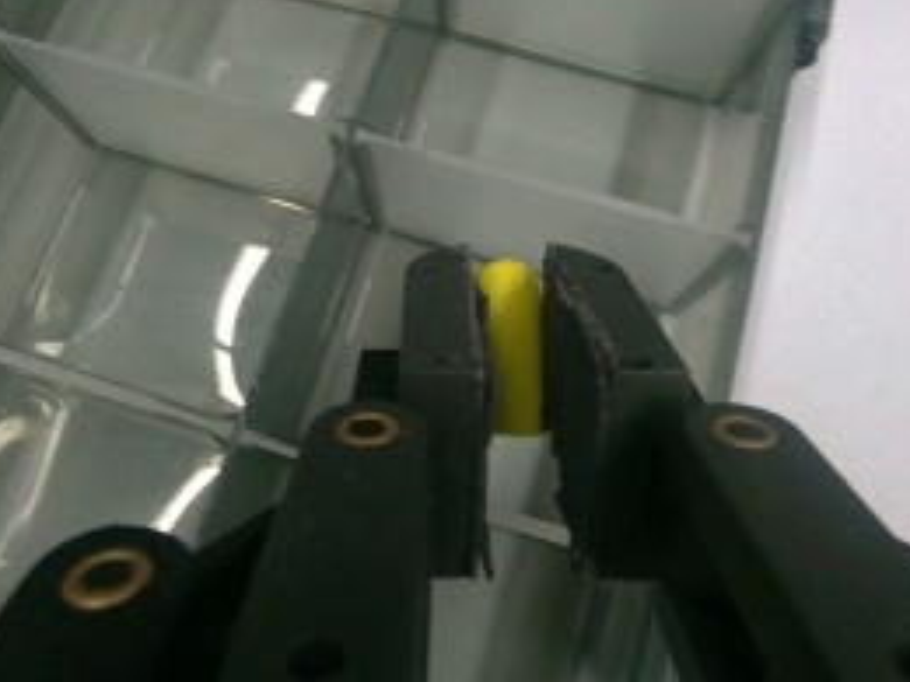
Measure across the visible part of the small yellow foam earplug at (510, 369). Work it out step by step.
True span: about 2.1 cm
Endpoints: (508, 260), (512, 434)
Apparent span = sqrt((512 - 508)^2 + (434 - 260)^2) = 174 px
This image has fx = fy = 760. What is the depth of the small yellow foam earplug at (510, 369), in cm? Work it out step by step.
Distance = focal length * true span / apparent span = 760 * 2.1 / 174 = 9.2 cm
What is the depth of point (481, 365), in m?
0.077
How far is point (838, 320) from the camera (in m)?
0.154
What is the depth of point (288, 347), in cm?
11.9
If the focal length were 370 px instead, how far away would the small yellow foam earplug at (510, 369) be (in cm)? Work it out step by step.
Distance = focal length * true span / apparent span = 370 * 2.1 / 174 = 4.5 cm
